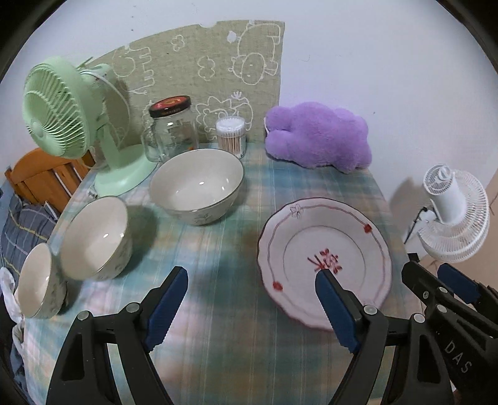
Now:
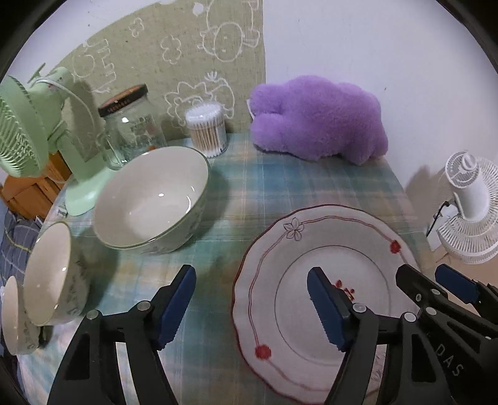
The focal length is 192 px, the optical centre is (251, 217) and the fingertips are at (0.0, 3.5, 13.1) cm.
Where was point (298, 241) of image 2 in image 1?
[299, 220]
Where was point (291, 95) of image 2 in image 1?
[298, 117]
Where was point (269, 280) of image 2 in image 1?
[280, 243]
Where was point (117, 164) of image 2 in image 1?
[156, 157]
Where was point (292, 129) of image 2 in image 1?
[297, 143]
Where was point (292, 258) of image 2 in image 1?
[295, 230]
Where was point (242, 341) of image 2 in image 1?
[264, 277]
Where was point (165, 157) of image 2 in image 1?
[205, 156]
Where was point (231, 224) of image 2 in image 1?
[250, 208]
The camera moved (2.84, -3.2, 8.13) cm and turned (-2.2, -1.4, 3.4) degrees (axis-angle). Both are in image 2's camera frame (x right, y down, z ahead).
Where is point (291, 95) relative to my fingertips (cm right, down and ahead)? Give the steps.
In image 1: (298, 117)
Lens distortion: too large to triangulate
Depth by eye ≈ 22.6 cm
Right of the camera ≈ 5.7 cm
Down from the camera ≈ -17.1 cm
Offset = (right, down, depth) − fingertips = (5.7, -17.1, 22.6) − (0.0, 3.5, 13.1) = (5.7, -20.6, 9.5) cm
Is that point where the fingertips would close? no
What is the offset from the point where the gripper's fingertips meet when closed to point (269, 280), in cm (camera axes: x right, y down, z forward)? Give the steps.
In image 1: (280, 243)
Lens distortion: small
Without the rotation = (280, 243) rotated by (2.2, 1.4, -3.4) degrees = (286, 234)
Parallax in y = 234 − 280 = -46 px
Pixels from centre = 234 − 217 = 17 px
Depth = (focal length × move down − pixels from centre × move ahead) ÷ parallax = (192 × (-3.2) − 17 × 8.13) ÷ (-46) = (-614.4 − 138.21) ÷ (-46) = -752.61 ÷ (-46) = 16.4 cm
Right of the camera ≈ 1.6 cm
Down from the camera ≈ 5.6 cm
Offset = (right, down, depth) − fingertips = (1.6, 5.6, 16.4) − (0.0, 3.5, 13.1) = (1.6, 2.1, 3.3) cm
Is that point where the fingertips would close? no
